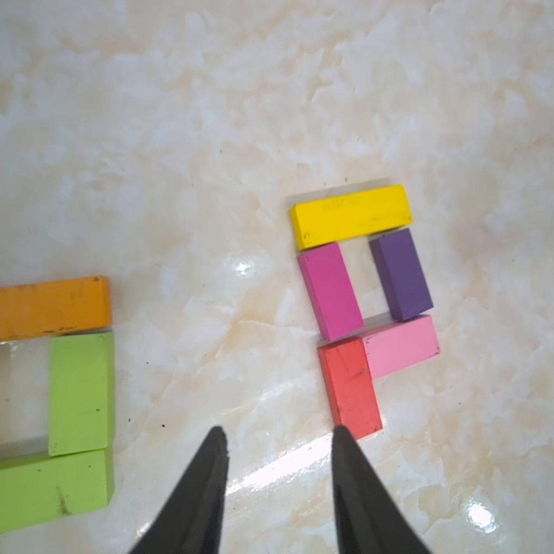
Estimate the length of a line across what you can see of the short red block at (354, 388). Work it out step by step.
True span ≈ 3.2 cm
Edges: (328, 394), (372, 384)
Span in pixels = √((372 − 328)² + (394 − 384)²) = 45 px
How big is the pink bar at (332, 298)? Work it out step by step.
True span ≈ 6.1 cm
Edges: (316, 248), (345, 335)
Span in pixels = √((345 − 316)² + (335 − 248)²) = 92 px
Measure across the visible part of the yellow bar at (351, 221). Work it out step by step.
True span ≈ 2.9 cm
Edges: (346, 195), (355, 236)
Span in pixels = √((355 − 346)² + (236 − 195)²) = 42 px
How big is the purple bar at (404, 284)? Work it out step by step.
True span ≈ 6.1 cm
Edges: (388, 234), (414, 316)
Span in pixels = √((414 − 388)² + (316 − 234)²) = 86 px
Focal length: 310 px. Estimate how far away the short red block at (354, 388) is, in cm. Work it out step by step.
Depth = focal length × true span ÷ span in pixels = 310 × 3.2 ÷ 45 = 22.0 cm
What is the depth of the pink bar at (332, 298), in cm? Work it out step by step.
Depth = focal length × true span ÷ span in pixels = 310 × 6.1 ÷ 92 = 20.6 cm
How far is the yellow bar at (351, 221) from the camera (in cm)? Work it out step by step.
Depth = focal length × true span ÷ span in pixels = 310 × 2.9 ÷ 42 = 21.4 cm
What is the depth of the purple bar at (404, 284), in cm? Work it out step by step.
Depth = focal length × true span ÷ span in pixels = 310 × 6.1 ÷ 86 = 22.0 cm
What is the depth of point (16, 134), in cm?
19.2
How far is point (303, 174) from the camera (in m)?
0.236
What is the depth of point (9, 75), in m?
0.194
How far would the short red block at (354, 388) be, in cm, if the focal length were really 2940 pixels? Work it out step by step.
Depth = focal length × true span ÷ span in pixels = 2940 × 3.2 ÷ 45 = 209.1 cm
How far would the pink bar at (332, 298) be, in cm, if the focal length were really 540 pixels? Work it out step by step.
Depth = focal length × true span ÷ span in pixels = 540 × 6.1 ÷ 92 = 35.8 cm
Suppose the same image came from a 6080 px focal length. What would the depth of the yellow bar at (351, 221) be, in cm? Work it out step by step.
Depth = focal length × true span ÷ span in pixels = 6080 × 2.9 ÷ 42 = 419.8 cm
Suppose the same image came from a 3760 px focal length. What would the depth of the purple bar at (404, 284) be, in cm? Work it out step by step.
Depth = focal length × true span ÷ span in pixels = 3760 × 6.1 ÷ 86 = 266.7 cm
